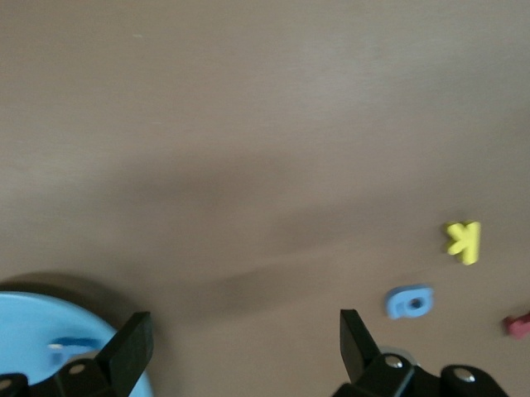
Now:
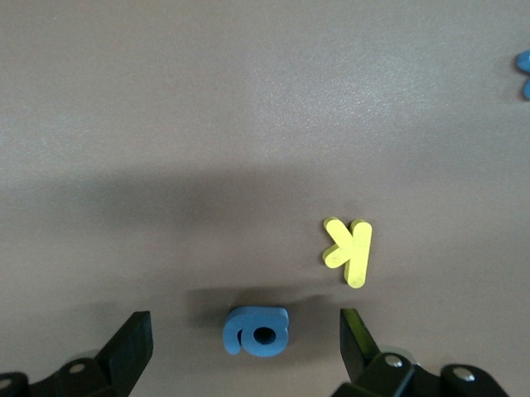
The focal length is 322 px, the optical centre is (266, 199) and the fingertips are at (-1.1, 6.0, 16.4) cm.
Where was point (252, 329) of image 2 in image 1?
[407, 300]
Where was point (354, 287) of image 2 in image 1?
[469, 263]
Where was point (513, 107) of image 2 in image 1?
out of view
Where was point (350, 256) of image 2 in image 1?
[467, 245]
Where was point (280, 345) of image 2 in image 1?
[427, 307]
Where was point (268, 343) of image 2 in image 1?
[419, 307]
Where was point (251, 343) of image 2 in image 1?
[408, 309]
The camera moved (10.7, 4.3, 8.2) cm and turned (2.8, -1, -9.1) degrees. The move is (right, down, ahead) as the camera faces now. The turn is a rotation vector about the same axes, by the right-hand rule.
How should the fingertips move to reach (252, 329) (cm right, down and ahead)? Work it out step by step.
Match in image 1: (407, 300)
Lens distortion: small
Without the rotation = (407, 300) rotated by (-2.8, 1, 9.1) degrees = (397, 341)
Shift in x = 397 - 252 = 145 px
Pixels from centre = 397 - 266 = 131 px
Depth = (focal length · move right - pixels from centre · move ahead) / shift = (322 · 10.7 - 131 · 8.2) / 145 = (3445.4 - 1074.2) / 145 = 2371.2 / 145 = 16.4 cm
Right of the camera = (x - centre x) · depth / focal length = (252 - 266) · 16.4 / 322 = -0.7 cm
Down from the camera = (y - centre y) · depth / focal length = (329 - 199) · 16.4 / 322 = 6.6 cm
Offset = (right, down, depth) - fingertips = (-0.7, 6.6, 16.4) - (-1.1, 6.0, 16.4) = (0.4, 0.6, 0.0) cm
Between the fingers? yes
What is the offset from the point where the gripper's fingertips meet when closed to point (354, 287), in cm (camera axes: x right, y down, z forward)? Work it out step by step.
Match in image 1: (469, 263)
Lens distortion: small
Without the rotation = (469, 263) rotated by (-2.8, 1, 9.1) degrees = (465, 313)
Shift in x = 465 - 354 = 111 px
Pixels from centre = 465 - 266 = 199 px
Depth = (focal length · move right - pixels from centre · move ahead) / shift = (322 · 10.7 - 199 · 8.2) / 111 = (3445.4 - 1631.8) / 111 = 1813.6 / 111 = 16.3 cm
Right of the camera = (x - centre x) · depth / focal length = (354 - 266) · 16.3 / 322 = 4.5 cm
Down from the camera = (y - centre y) · depth / focal length = (287 - 199) · 16.3 / 322 = 4.5 cm
Offset = (right, down, depth) - fingertips = (4.5, 4.5, 16.3) - (-1.1, 6.0, 16.4) = (5.6, -1.5, -0.1) cm
Between the fingers? no
